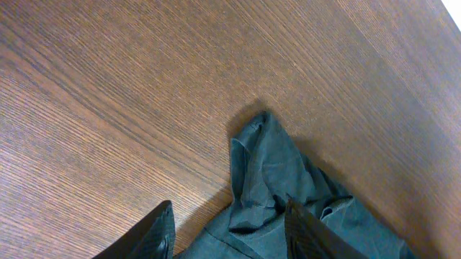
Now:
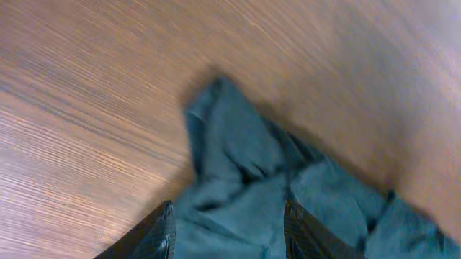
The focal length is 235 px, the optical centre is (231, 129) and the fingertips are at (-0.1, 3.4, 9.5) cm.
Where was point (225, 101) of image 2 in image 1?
[268, 132]
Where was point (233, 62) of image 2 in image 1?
[277, 100]
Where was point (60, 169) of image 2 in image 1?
[116, 180]
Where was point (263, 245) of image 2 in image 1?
out of view
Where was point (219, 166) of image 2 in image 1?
[258, 192]
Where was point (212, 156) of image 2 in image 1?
[252, 182]
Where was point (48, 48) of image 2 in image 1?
[126, 72]
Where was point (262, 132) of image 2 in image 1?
[298, 164]
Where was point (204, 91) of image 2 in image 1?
[250, 122]
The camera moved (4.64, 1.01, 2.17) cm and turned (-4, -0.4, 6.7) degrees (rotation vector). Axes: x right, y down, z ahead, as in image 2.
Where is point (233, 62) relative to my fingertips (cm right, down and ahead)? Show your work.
Same point in image 1: (277, 100)
Lens distortion: small
Corrected for the turn = (277, 100) rotated by (4, 0.4, -6.7) degrees = (275, 78)
Shift in x = 275 − 233 = 42 px
Pixels from centre = 275 − 231 = 44 px
Depth = (focal length × move right − pixels from centre × move ahead) ÷ shift = (235 × 4.64 − 44 × 2.17) ÷ 42 = (1090.4 − 95.48) ÷ 42 = 994.92 ÷ 42 = 23.7 cm
Right of the camera = (x − centre x) × depth ÷ focal length = (233 − 231) × 23.7 ÷ 235 = 0.2 cm
Down from the camera = (y − centre y) × depth ÷ focal length = (62 − 129) × 23.7 ÷ 235 = -6.8 cm
Offset = (right, down, depth) − fingertips = (0.2, -6.8, 23.7) − (-0.1, 3.4, 9.5) = (0.3, -10.2, 14.2) cm
Between the fingers? no
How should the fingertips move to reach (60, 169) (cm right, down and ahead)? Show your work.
Same point in image 1: (116, 180)
Lens distortion: small
Corrected for the turn = (116, 180) rotated by (4, 0.4, -6.7) degrees = (125, 176)
Shift in x = 125 − 60 = 65 px
Pixels from centre = 125 − 231 = -106 px
Depth = (focal length × move right − pixels from centre × move ahead) ÷ shift = (235 × 4.64 − (-106) × 2.17) ÷ 65 = (1090.4 − (-230.02)) ÷ 65 = 1320.42 ÷ 65 = 20.3 cm
Right of the camera ≈ -15.0 cm
Down from the camera ≈ 3.5 cm
Offset = (right, down, depth) − fingertips = (-15.0, 3.5, 20.3) − (-0.1, 3.4, 9.5) = (-14.9, 0.1, 10.8) cm
Between the fingers? no
